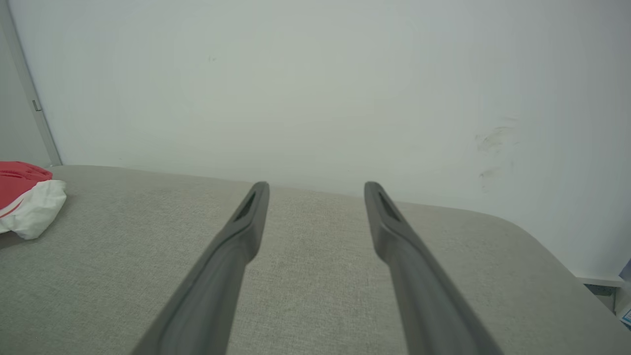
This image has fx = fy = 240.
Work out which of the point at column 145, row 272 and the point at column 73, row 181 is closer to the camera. point at column 145, row 272
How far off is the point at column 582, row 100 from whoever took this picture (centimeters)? 52.0
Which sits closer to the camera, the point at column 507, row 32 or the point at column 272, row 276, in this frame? point at column 272, row 276
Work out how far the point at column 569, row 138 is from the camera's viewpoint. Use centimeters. 55.3
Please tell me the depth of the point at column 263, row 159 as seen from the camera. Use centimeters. 69.6
